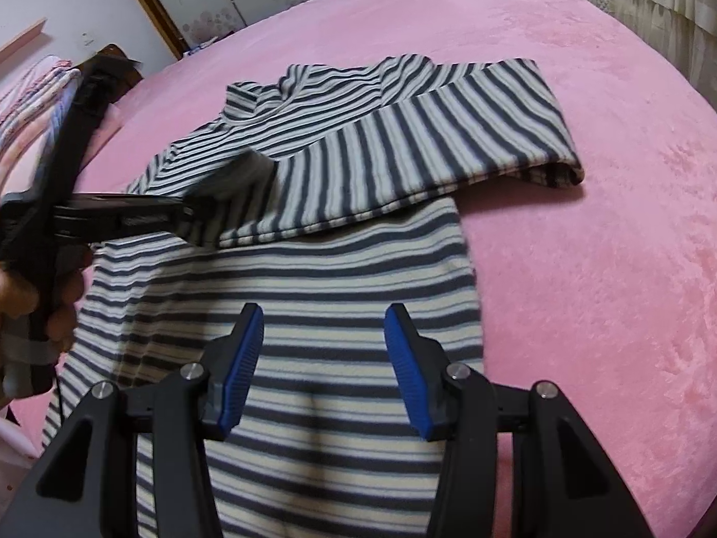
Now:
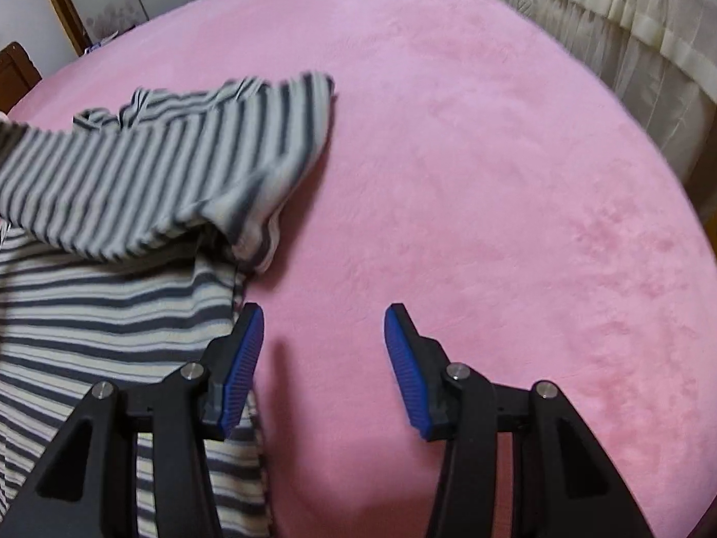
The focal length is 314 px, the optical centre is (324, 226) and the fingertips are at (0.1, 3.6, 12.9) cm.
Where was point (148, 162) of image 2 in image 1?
[329, 123]
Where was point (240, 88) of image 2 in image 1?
[400, 63]
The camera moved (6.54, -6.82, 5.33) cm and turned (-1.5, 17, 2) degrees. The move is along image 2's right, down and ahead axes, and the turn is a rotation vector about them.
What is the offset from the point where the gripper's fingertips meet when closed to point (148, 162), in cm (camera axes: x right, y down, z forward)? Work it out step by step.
In image 1: (329, 123)
Lens distortion: too large to triangulate
Estimated depth ≈ 22.1 cm
Right of the camera ≈ -14.3 cm
Down from the camera ≈ -5.2 cm
From the fingertips = (right, down, depth) − fingertips = (-14.3, -5.2, 22.1) − (0.1, 3.6, 12.9) = (-14.4, -8.8, 9.2) cm
Between the fingers? no
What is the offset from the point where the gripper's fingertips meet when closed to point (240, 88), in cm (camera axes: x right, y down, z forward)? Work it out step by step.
In image 1: (400, 63)
Lens distortion: too large to triangulate
Estimated depth ≈ 26.3 cm
Right of the camera ≈ -7.8 cm
Down from the camera ≈ -12.8 cm
From the fingertips = (right, down, depth) − fingertips = (-7.8, -12.8, 26.3) − (0.1, 3.6, 12.9) = (-7.9, -16.4, 13.4) cm
Between the fingers? no
